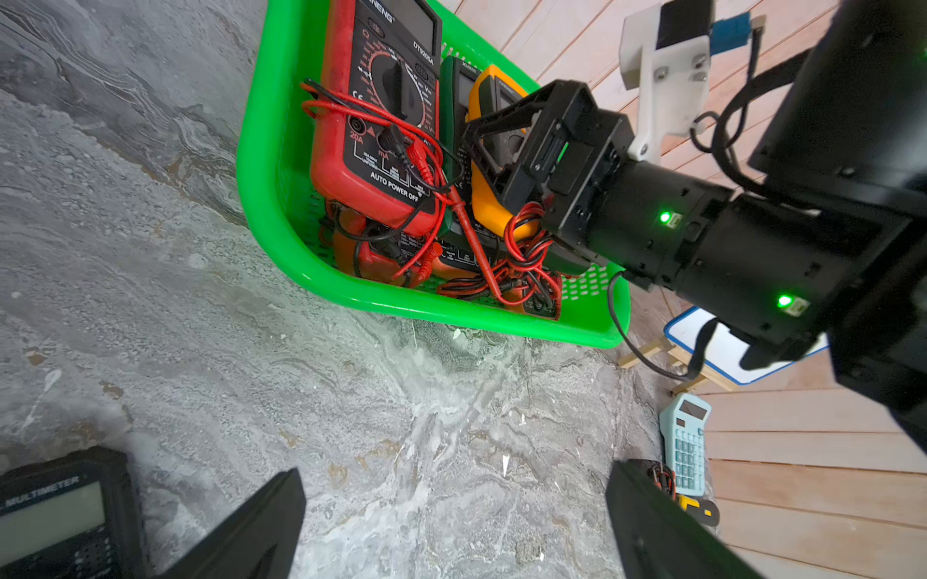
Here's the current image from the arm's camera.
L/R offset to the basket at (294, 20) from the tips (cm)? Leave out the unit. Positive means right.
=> -9.5
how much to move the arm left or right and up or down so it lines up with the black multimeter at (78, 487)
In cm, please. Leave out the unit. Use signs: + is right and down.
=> -17.0, 5.0
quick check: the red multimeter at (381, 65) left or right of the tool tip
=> left
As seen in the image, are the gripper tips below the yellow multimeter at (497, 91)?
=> yes
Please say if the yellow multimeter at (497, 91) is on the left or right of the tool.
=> right
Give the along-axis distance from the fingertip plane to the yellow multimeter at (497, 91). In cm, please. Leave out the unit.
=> 23.8
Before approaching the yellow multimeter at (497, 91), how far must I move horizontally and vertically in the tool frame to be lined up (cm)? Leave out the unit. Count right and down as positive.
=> 3.4, -10.8
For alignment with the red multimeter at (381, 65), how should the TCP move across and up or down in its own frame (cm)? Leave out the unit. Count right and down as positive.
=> -4.7, -11.7
